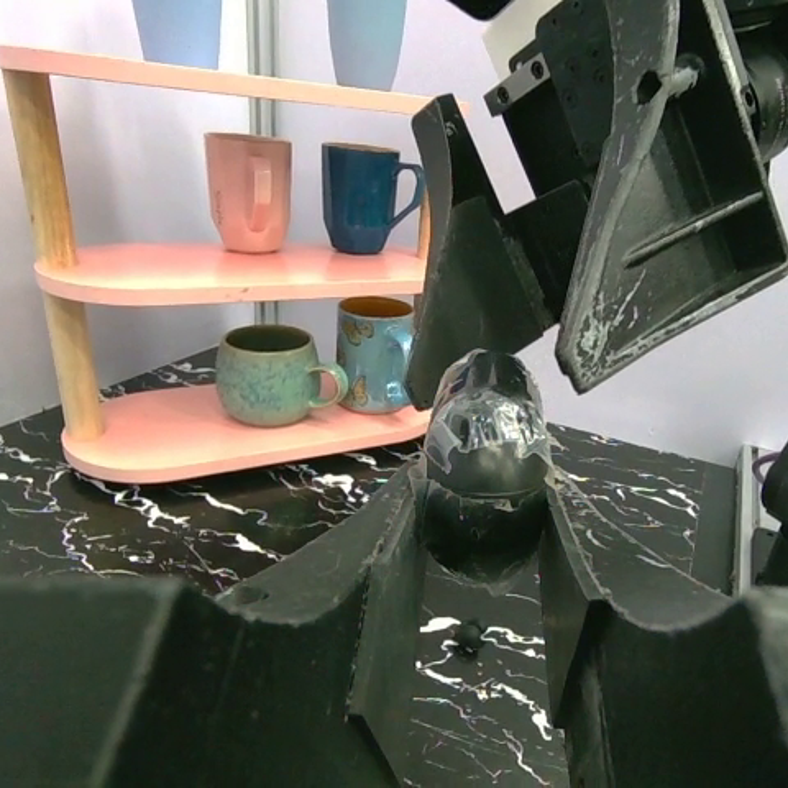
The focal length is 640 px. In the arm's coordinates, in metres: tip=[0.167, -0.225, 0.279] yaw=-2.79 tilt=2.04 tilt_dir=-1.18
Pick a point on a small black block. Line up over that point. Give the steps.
Small black block: at (486, 435)
Going straight down, the gripper lands at: (480, 483)
Offset right in the picture ≈ -0.001 m
Offset up in the picture ≈ -0.029 m, after correcting for the viewing angle (in raw pixels, the point is above the landing spot)
Picture right, in the arm's axes = (cos(yaw), sin(yaw)) = (cos(-2.79), sin(-2.79)) = (-0.939, -0.344)
Picture up, in the arm's axes = (-sin(yaw), cos(yaw)) = (0.344, -0.939)
Move = offset right × picture right + offset up × picture up = -0.001 × (-0.939, -0.344) + (-0.029) × (0.344, -0.939) = (-0.009, 0.028) m
Target = tip + move = (0.167, -0.225) + (-0.009, 0.028) = (0.158, -0.197) m
Length of the move = √((-0.009)² + 0.028²) = 0.029 m
Lined up before moving (within 0.02 m)? 0.029 ≥ 0.02, so no
